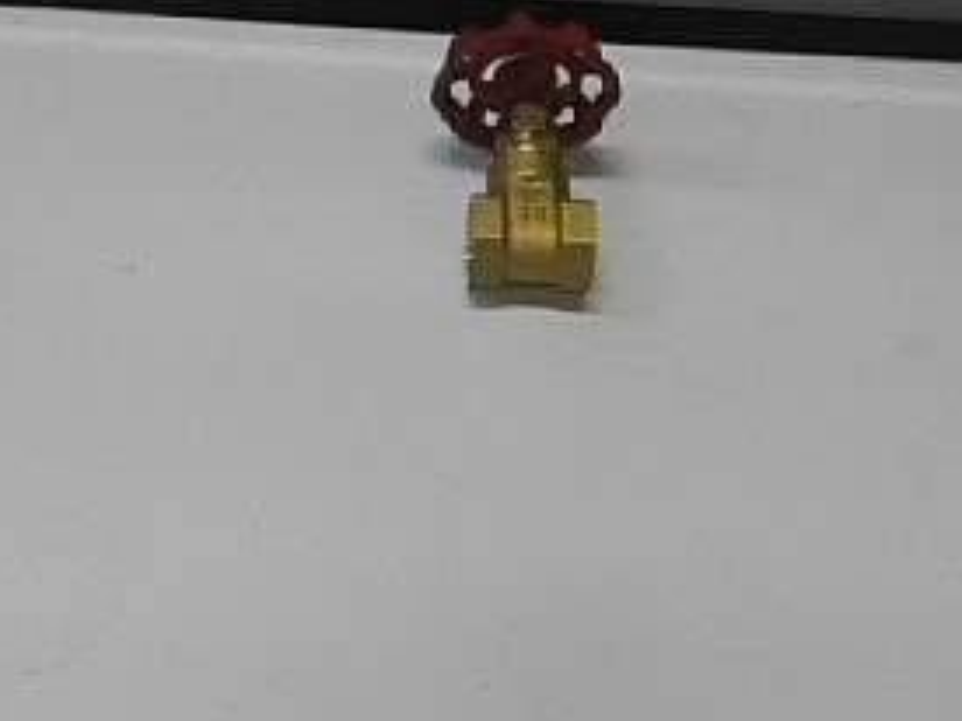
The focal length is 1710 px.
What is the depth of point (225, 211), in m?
0.479
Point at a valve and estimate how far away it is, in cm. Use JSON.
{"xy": [526, 89], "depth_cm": 48.1}
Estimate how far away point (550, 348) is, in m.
0.458
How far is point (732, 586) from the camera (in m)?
0.412
